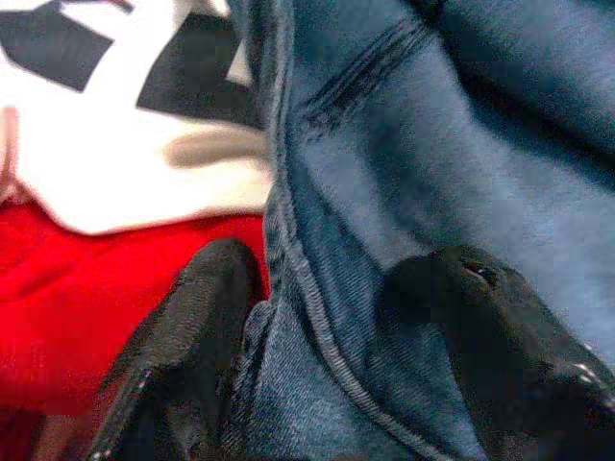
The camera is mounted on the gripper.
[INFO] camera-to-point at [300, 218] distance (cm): 10
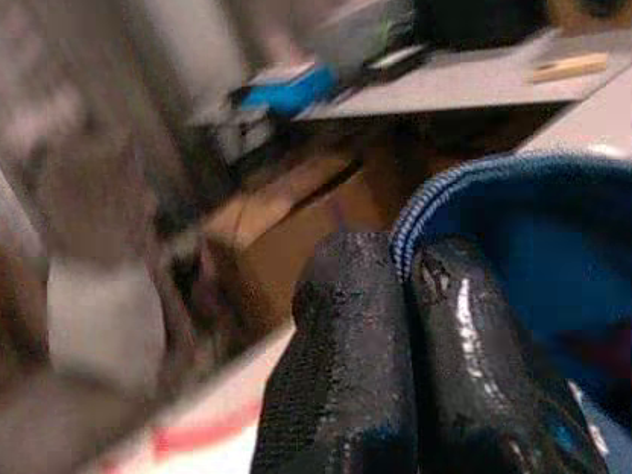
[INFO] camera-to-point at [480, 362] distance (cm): 6
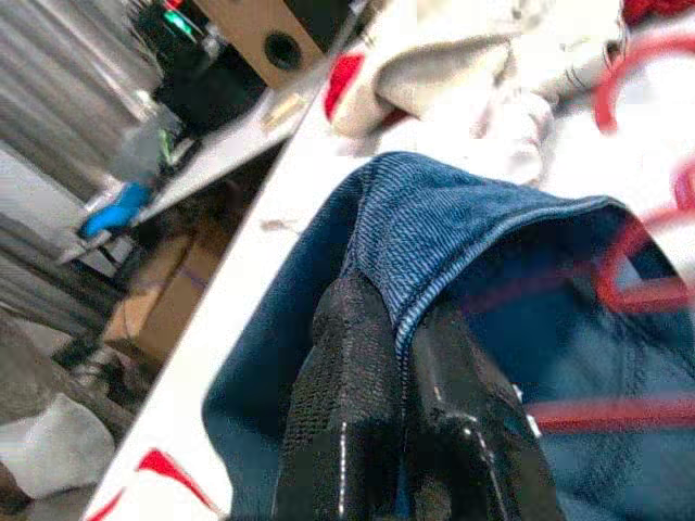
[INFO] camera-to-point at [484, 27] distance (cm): 48
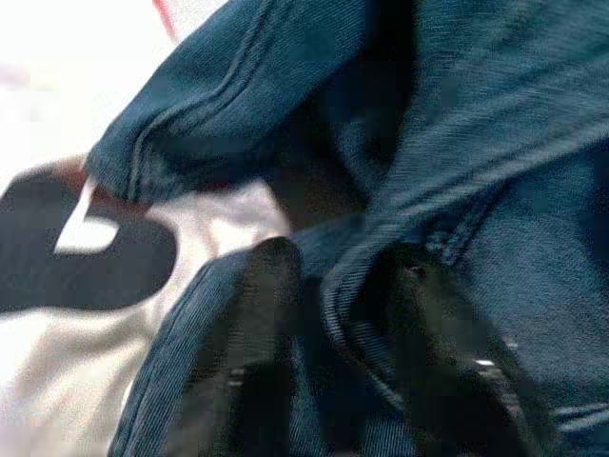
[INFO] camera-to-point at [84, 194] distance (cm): 12
